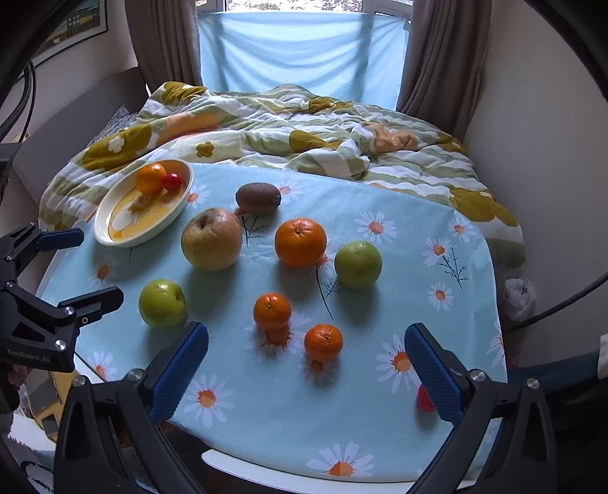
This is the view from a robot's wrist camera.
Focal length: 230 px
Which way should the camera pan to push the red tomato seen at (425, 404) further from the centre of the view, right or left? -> left
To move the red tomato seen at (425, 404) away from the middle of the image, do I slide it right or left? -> right
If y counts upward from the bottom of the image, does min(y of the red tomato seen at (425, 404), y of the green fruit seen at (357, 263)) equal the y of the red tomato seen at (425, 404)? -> yes
